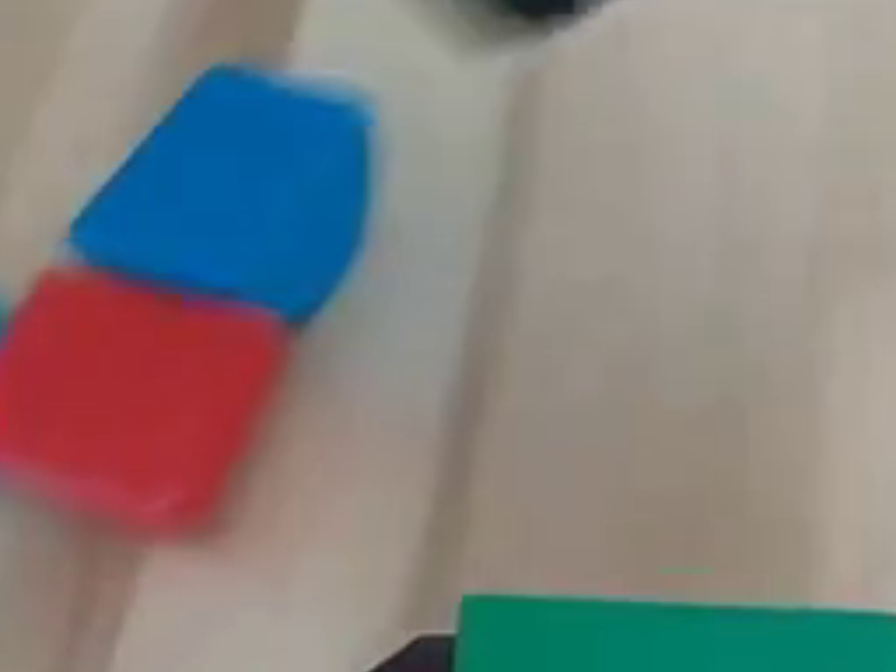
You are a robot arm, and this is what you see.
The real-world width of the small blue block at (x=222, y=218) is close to 0.03 meters.
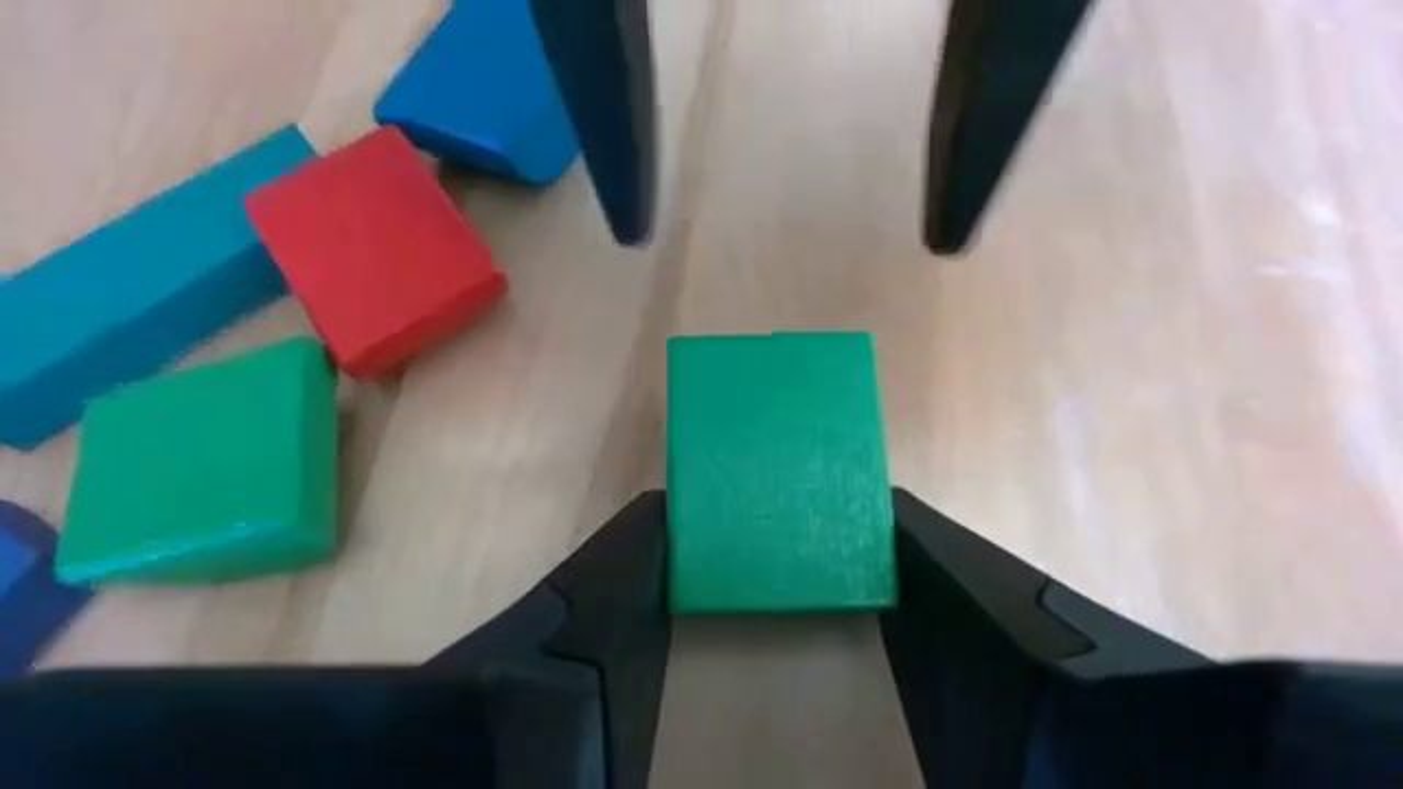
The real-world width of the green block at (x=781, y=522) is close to 0.03 meters.
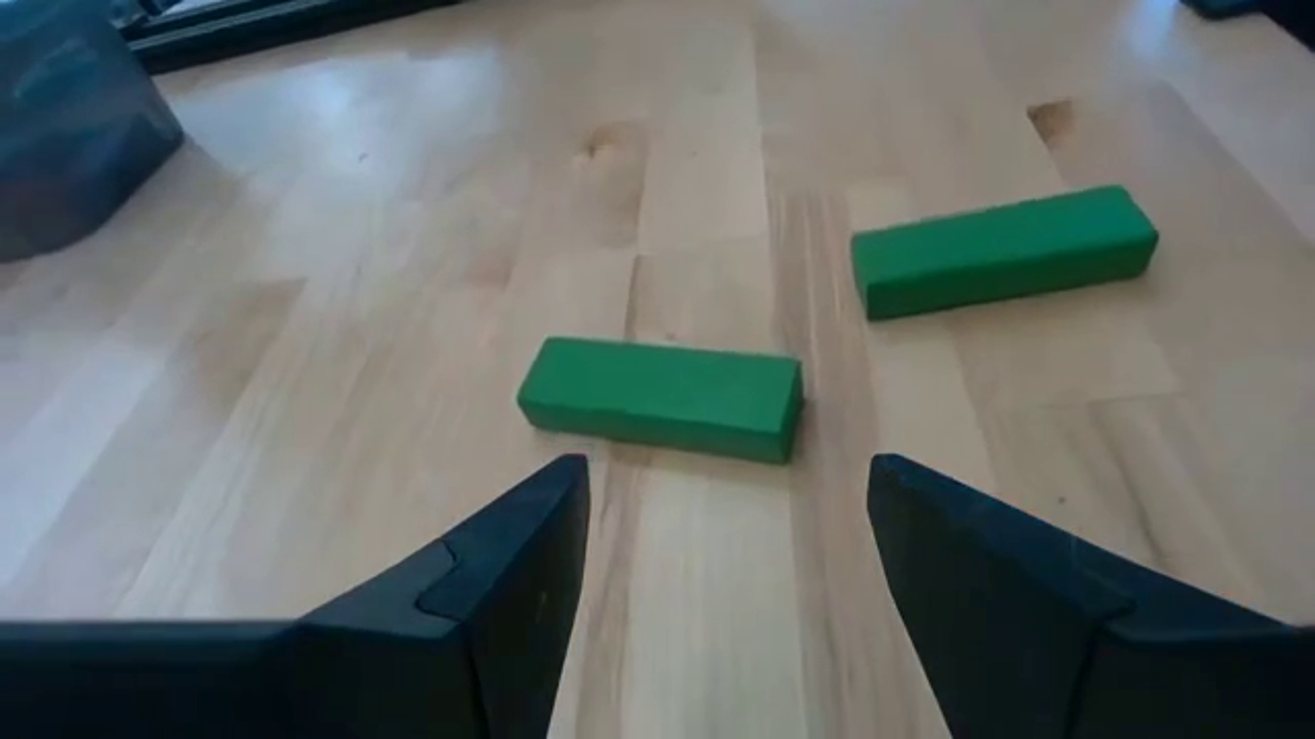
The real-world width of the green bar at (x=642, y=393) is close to 0.03 meters.
